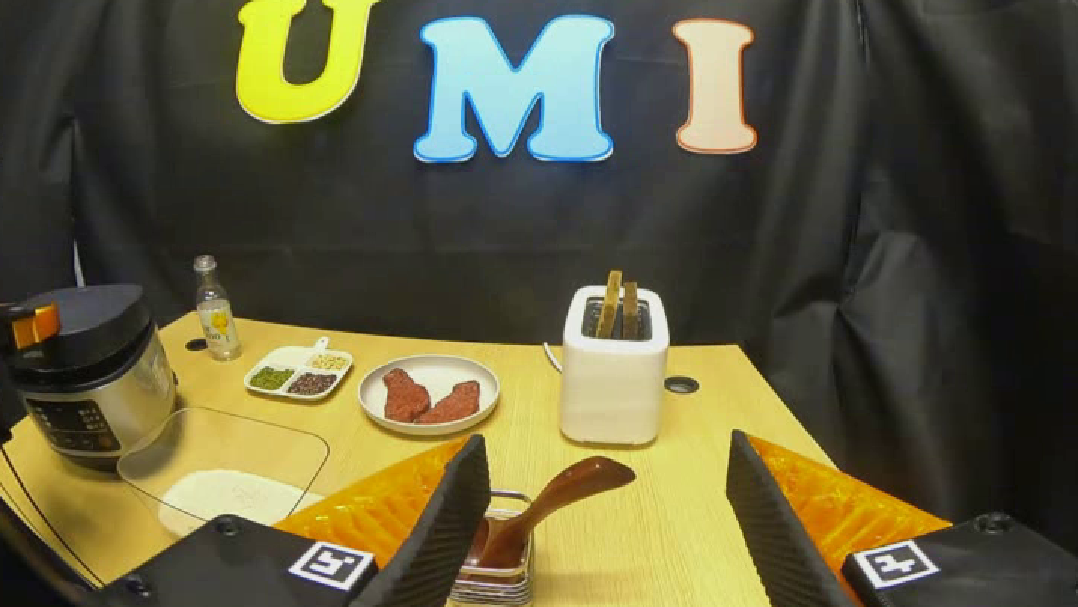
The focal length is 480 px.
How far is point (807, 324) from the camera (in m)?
0.875
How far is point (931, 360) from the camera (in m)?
0.646
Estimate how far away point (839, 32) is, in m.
0.832
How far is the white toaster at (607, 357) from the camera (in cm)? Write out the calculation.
Real span ≈ 11.2 cm
Edge pixels: (562, 354), (666, 363)
Span in the image = √((666 - 562)² + (363 - 354)²) = 104 px
Depth = focal length · real span / span in the image = 480 · 11.2 / 104 = 51.7 cm
